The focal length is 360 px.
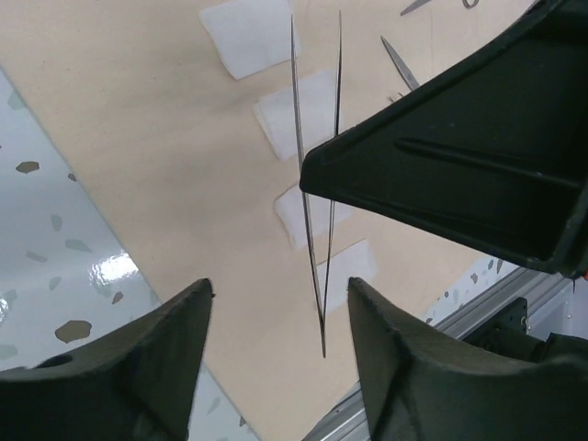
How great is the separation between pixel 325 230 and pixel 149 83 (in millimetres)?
176

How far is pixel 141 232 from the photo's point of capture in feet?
0.762

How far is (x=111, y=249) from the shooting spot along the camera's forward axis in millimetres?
225

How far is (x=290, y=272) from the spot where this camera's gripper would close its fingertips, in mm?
155

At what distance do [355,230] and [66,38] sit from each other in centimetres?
25.3

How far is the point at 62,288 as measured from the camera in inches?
8.39

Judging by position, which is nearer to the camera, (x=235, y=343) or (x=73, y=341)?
(x=73, y=341)

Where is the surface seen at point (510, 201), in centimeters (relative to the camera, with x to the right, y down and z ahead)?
(6.1, -0.6, 10.3)

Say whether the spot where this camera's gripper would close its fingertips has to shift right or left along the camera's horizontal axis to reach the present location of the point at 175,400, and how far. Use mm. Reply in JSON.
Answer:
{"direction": "left", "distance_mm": 26}

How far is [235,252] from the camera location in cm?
27.1

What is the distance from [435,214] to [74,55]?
210 millimetres

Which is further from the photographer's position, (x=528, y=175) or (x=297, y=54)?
(x=297, y=54)

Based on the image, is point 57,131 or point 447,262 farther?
point 447,262

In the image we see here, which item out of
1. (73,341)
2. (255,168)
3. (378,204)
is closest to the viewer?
(378,204)

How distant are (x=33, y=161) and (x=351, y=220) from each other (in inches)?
9.41

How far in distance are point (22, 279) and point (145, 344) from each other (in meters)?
0.171

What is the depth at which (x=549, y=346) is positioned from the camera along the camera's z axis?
1.453 ft

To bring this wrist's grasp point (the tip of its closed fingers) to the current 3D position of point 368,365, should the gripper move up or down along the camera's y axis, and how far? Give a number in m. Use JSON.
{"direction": "down", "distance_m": 0.018}

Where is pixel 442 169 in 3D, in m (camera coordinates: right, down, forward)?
(0.043, -0.016, 0.109)

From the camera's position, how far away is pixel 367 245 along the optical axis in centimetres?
34.8

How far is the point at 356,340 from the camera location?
0.412ft

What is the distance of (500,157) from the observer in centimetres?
10.1

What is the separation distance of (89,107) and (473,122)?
204 millimetres

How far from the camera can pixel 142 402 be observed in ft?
0.255

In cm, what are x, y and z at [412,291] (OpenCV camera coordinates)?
(12.5, 7.6, 39.9)

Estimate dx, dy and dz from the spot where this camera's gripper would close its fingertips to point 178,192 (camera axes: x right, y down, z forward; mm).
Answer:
(-74, -45, 93)

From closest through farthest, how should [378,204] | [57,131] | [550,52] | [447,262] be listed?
[550,52] < [378,204] < [57,131] < [447,262]
